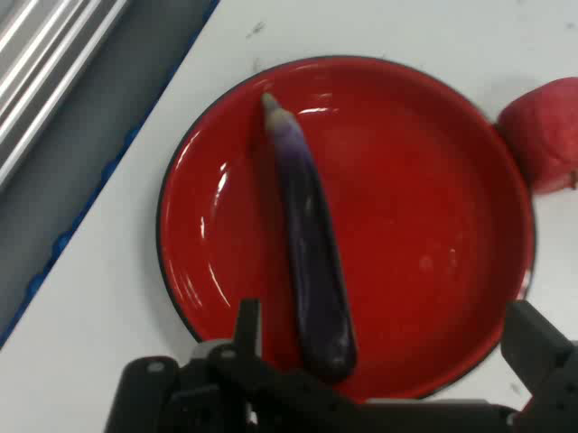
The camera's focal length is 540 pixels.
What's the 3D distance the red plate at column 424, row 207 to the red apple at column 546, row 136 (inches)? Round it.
3
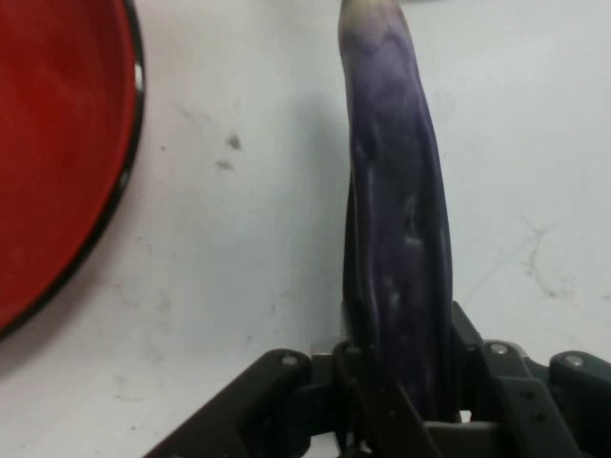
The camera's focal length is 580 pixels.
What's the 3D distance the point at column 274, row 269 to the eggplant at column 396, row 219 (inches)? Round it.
4
